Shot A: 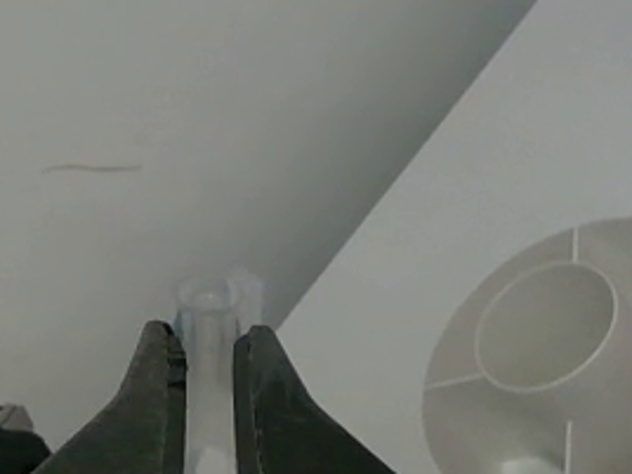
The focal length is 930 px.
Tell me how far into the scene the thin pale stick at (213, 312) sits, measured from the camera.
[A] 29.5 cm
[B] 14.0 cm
[B] 14.0 cm
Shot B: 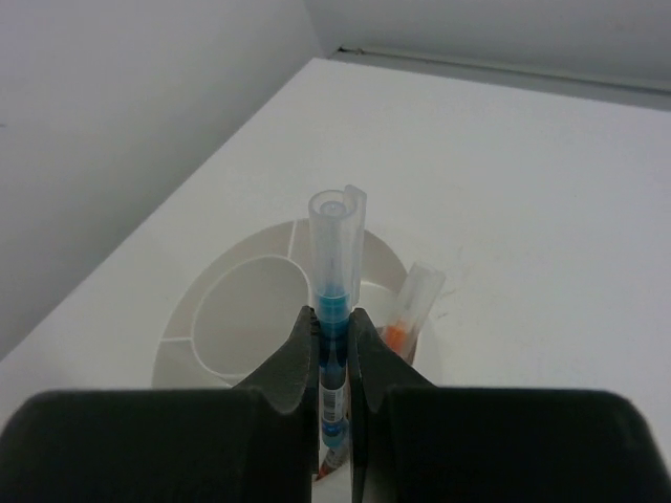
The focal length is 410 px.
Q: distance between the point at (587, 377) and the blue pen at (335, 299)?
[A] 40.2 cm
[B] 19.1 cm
[B] 19.1 cm
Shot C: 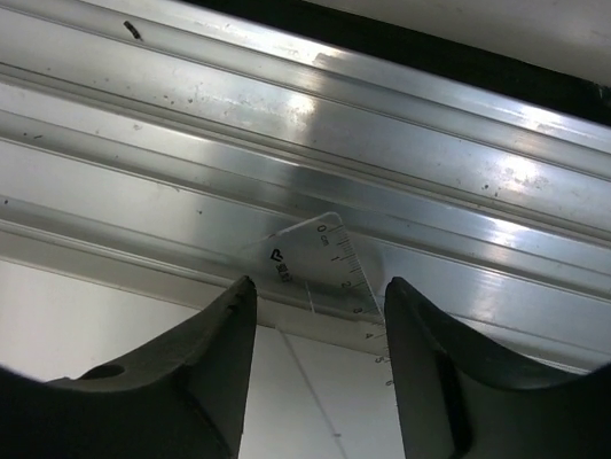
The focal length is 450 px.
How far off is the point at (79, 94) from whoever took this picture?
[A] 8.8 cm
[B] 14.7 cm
[B] 14.7 cm
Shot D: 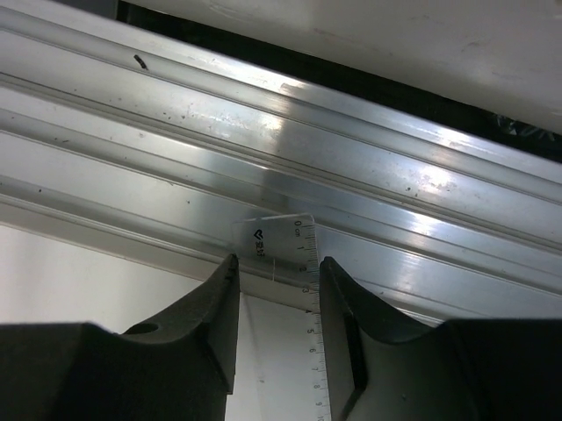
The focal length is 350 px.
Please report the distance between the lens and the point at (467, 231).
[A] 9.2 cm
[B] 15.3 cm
[B] 15.3 cm
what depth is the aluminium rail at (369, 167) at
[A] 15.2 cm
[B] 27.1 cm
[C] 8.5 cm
[A] 15.2 cm
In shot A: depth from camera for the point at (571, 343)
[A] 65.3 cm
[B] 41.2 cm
[B] 41.2 cm
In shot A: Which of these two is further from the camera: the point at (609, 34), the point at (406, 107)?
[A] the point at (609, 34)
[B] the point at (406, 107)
[B] the point at (406, 107)
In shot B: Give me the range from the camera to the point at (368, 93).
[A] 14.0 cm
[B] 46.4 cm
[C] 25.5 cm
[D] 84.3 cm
[B] 46.4 cm
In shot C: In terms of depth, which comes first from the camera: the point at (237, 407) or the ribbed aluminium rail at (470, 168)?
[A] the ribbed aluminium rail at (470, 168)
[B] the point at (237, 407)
[B] the point at (237, 407)
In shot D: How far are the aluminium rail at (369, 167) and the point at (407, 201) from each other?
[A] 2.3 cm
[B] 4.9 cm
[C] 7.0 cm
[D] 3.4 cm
[A] 2.3 cm
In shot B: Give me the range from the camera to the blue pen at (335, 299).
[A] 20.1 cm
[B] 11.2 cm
[B] 11.2 cm
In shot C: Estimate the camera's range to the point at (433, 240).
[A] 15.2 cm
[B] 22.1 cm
[A] 15.2 cm
